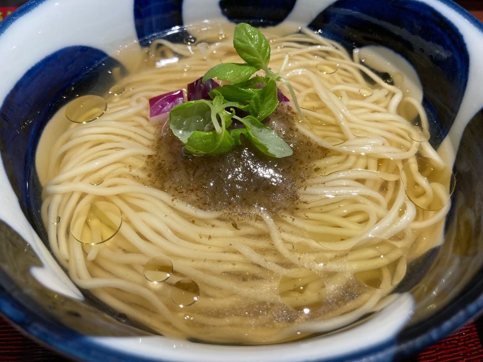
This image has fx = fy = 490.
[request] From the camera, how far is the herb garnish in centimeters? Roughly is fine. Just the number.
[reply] 16
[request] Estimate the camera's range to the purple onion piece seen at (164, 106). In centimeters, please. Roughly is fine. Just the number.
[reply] 18
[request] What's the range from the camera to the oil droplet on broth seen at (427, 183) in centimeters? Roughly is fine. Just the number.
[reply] 16
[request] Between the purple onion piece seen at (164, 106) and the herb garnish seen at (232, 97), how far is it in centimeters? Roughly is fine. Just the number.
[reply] 3
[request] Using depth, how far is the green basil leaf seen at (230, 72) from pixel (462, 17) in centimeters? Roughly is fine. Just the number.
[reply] 8
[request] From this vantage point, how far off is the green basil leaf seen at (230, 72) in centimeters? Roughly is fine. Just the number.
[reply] 16
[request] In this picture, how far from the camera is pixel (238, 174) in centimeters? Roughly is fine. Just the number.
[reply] 16
